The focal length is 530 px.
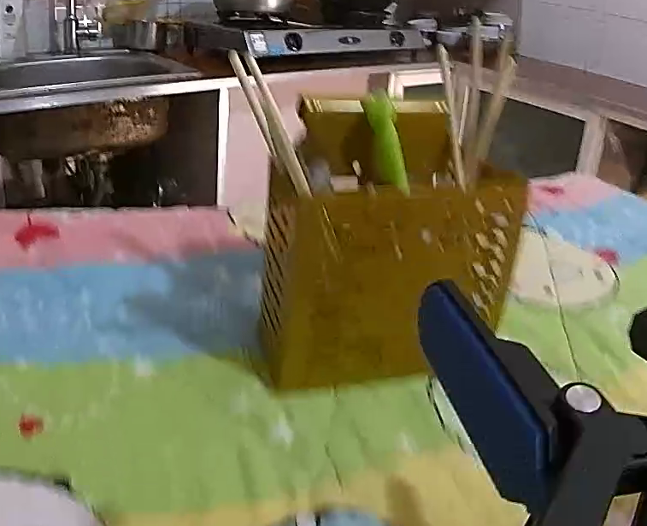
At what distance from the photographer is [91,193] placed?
1.352m

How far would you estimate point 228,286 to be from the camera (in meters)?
0.403

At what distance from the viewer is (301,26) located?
4.722ft

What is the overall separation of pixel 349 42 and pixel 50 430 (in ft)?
4.548

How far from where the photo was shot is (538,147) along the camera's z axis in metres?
1.551

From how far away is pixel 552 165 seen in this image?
1535mm

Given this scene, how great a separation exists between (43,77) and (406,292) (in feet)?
3.707

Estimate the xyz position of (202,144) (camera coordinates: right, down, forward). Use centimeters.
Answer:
(-29.4, -29.1, 125.0)

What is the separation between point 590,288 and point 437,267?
0.723 ft

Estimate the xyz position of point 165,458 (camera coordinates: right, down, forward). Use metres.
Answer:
(-0.077, 0.108, 0.262)

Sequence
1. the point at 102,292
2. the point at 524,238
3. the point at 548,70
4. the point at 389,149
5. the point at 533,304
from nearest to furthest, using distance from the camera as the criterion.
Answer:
1. the point at 389,149
2. the point at 102,292
3. the point at 533,304
4. the point at 524,238
5. the point at 548,70

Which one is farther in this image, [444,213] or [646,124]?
[646,124]

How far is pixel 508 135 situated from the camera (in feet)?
5.332

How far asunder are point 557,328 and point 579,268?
0.100 meters

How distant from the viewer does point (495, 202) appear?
30.2 cm

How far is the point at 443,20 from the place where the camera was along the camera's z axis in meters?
2.113

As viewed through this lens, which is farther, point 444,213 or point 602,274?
point 602,274

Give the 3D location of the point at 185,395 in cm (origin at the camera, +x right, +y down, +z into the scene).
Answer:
(-7.8, 8.2, 30.4)

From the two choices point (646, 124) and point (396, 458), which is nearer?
point (396, 458)

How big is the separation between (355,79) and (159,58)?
55.9 centimetres

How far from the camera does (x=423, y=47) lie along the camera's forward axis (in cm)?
163.7

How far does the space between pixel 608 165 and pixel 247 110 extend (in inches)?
43.00

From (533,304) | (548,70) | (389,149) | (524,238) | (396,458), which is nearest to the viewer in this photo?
(396,458)
